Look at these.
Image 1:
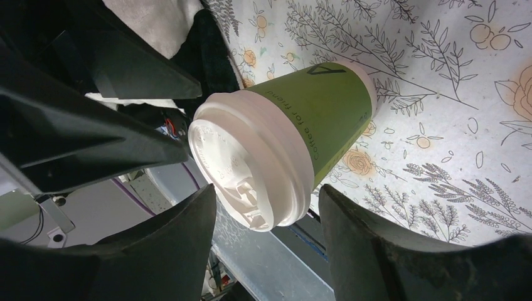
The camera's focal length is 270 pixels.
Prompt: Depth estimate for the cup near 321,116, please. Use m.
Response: ~0.152 m

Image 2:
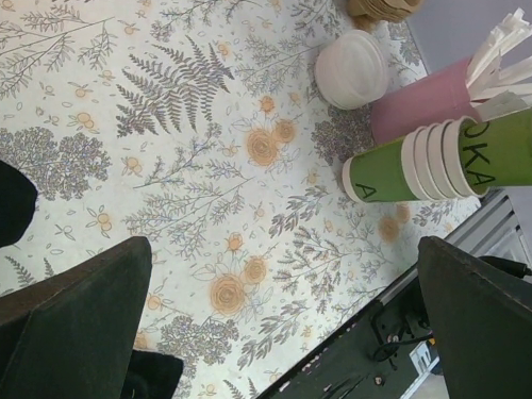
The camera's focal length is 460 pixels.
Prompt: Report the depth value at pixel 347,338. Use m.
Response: ~0.554 m

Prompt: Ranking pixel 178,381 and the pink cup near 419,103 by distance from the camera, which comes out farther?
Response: The pink cup near 419,103

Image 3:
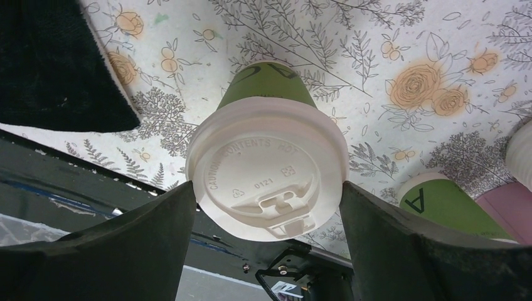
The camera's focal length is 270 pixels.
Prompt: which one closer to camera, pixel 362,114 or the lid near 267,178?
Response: The lid near 267,178

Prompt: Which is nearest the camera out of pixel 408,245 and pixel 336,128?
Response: Pixel 408,245

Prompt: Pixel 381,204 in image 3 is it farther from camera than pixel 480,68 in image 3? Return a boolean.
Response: False

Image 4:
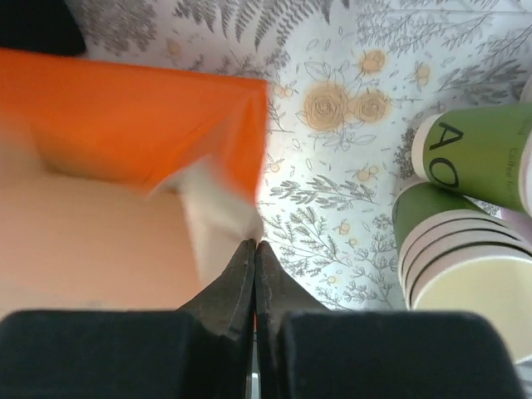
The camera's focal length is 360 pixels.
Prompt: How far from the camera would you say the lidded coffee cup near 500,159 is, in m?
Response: ~0.236 m

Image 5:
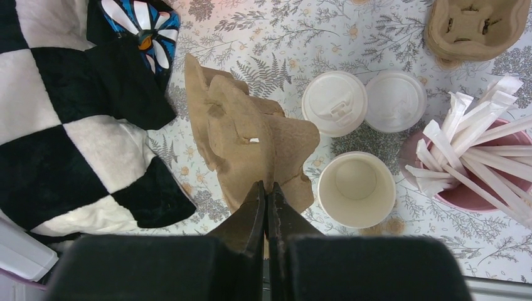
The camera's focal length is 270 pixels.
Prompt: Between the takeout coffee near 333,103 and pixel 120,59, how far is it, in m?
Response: ~0.394 m

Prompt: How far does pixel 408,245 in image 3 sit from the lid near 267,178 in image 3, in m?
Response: ~0.074 m

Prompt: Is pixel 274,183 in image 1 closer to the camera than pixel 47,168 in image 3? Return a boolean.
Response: True

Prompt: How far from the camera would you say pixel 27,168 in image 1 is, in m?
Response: ~0.134 m

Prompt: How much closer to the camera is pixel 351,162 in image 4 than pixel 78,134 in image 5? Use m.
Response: 0.126 m

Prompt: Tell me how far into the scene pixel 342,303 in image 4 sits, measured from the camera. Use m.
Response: ~0.427 m

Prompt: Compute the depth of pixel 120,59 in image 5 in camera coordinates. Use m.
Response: ~0.491 m

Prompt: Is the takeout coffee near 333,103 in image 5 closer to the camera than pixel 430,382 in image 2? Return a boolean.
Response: True

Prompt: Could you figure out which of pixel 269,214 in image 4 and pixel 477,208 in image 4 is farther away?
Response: Pixel 269,214 in image 4

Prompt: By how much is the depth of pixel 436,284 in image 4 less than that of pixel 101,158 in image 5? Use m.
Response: 0.275 m

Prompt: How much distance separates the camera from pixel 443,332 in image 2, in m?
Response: ~0.123 m

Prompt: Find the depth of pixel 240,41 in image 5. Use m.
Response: ~0.527 m

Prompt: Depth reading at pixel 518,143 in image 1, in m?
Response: ~0.156 m

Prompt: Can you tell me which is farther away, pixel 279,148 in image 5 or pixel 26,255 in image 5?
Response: Pixel 26,255 in image 5

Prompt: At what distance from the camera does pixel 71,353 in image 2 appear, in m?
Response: ~0.098 m

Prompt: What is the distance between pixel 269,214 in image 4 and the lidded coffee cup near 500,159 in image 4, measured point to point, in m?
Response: ~0.222 m

